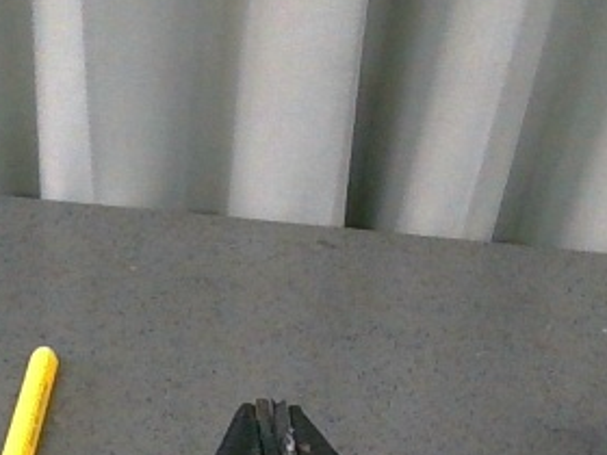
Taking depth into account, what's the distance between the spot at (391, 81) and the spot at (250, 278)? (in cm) A straight line from the spot at (391, 81) to the spot at (250, 278) would be 17.6 cm long.
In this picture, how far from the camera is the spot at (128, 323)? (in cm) The z-distance from the camera to the spot at (128, 323) is 52.3 cm.
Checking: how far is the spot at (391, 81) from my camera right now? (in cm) The spot at (391, 81) is at a depth of 63.4 cm.
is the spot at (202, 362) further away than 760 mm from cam Nope
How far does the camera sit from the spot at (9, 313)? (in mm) The depth of the spot at (9, 313) is 516 mm.
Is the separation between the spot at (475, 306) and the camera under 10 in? Nope
